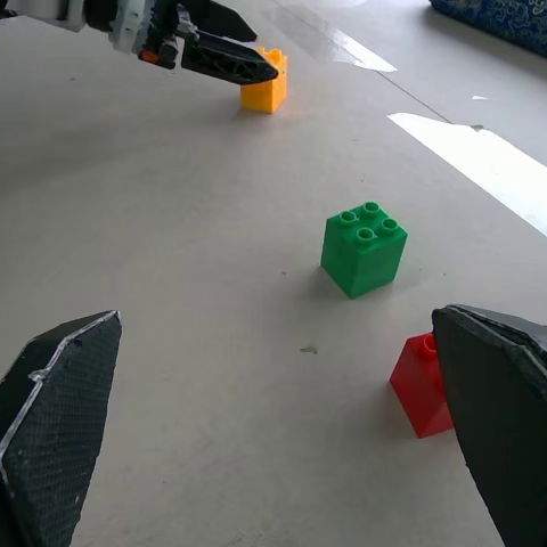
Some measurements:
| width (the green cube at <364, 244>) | 4.5 cm |
